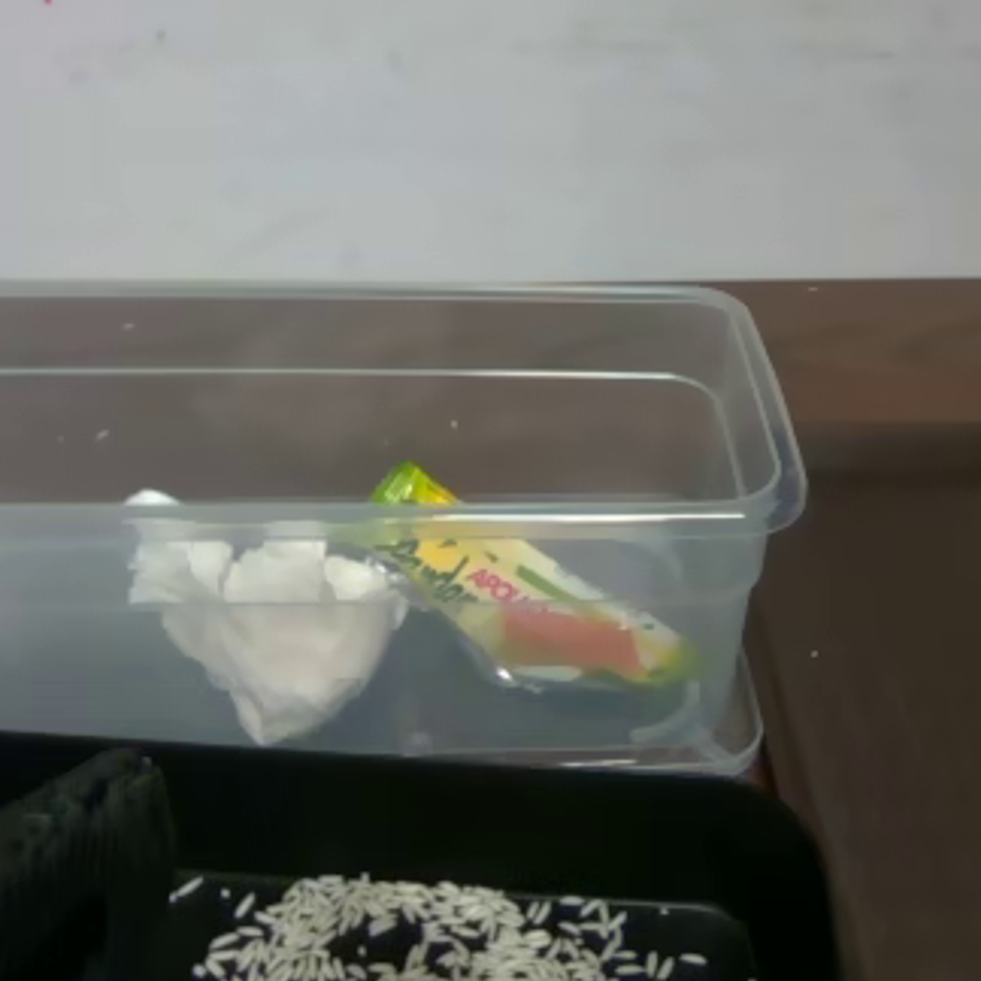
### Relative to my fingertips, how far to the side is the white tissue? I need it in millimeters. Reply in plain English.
85 mm to the left to line up with the white tissue.

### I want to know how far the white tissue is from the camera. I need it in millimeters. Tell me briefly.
258 mm.

